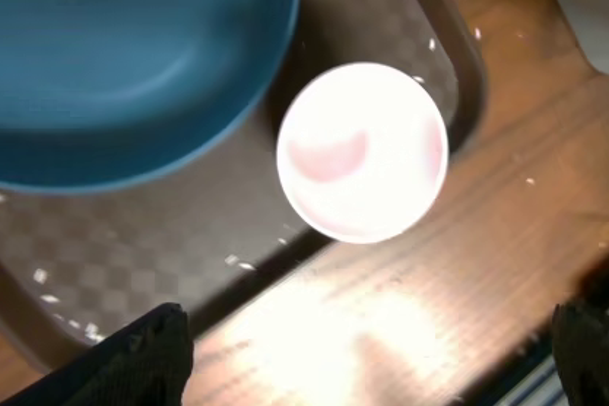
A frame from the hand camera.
(1) State the lateral offset of the black tray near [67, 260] with respect to the gripper tips.
Solution: 16cm left, roughly.
(2) How far does the camera sit from the pink cup?
Solution: Looks like 24cm.
(3) fingertips to the black tray, forward component along the tool axis only?
Solution: 13cm ahead.
